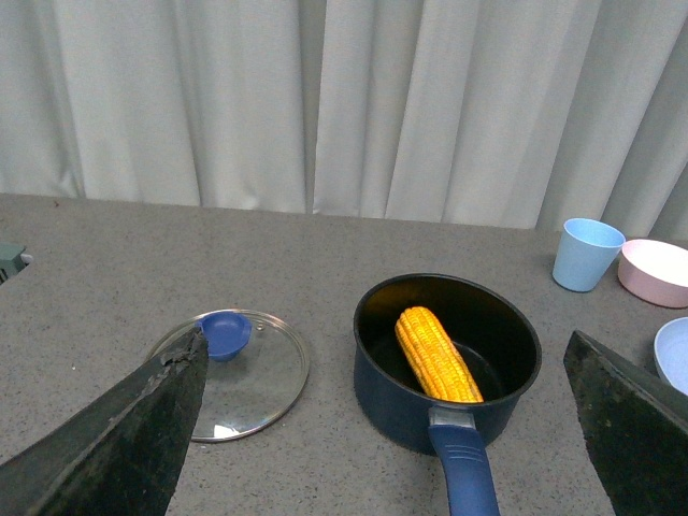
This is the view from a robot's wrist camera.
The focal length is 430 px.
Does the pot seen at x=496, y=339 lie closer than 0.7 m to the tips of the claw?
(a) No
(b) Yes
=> b
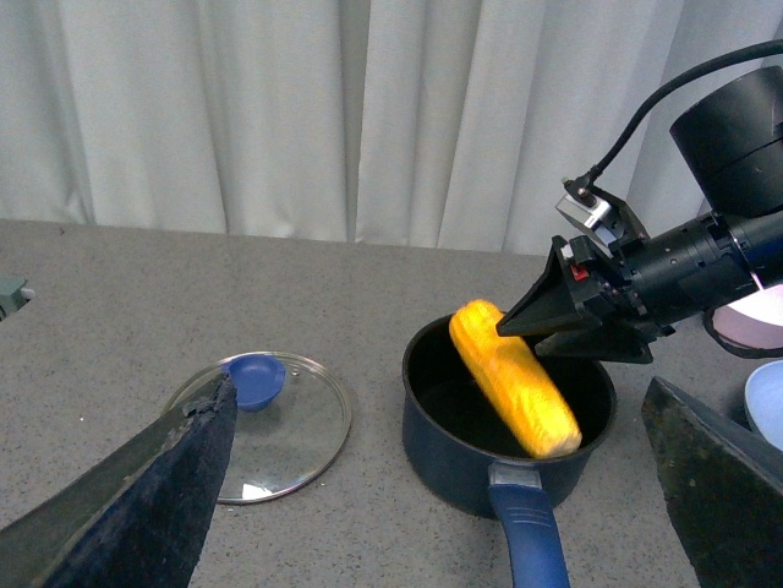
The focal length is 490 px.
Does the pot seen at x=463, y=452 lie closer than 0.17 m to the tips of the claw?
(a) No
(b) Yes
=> a
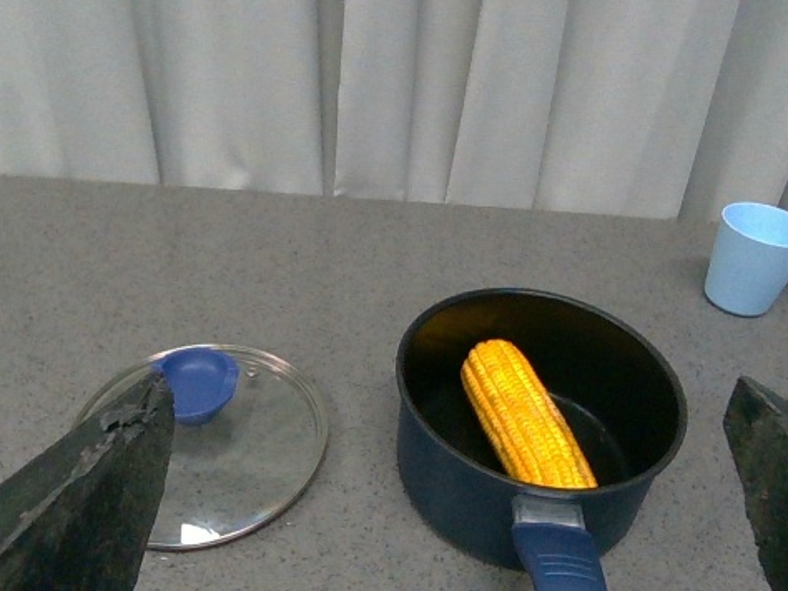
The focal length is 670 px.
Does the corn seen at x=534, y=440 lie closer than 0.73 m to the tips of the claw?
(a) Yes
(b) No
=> a
